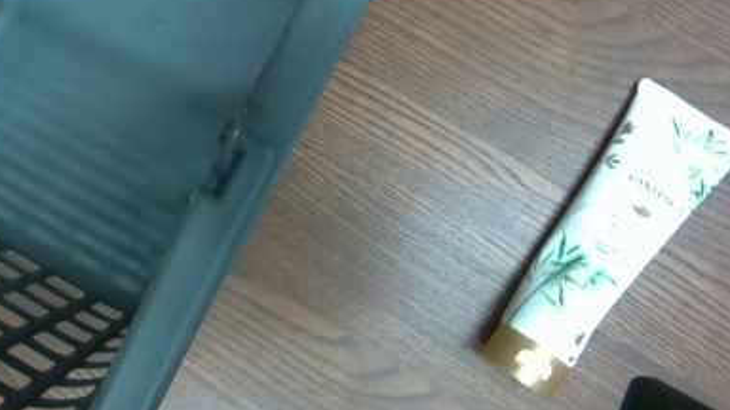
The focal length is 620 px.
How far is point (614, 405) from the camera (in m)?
0.407
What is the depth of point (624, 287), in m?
0.383
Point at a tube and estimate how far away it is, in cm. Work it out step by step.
Location: (672, 152)
Opposite edges: (526, 384), (696, 111)
Apparent size = √((696 − 526)² + (384 − 111)²) = 322 px
Real size ≈ 21.1 cm
Distance from the camera = focal length × real size / apparent size = 620 × 21.1 / 322 = 40.6 cm
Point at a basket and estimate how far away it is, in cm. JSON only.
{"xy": [8, 38], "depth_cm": 46.3}
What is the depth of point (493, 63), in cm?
42.3
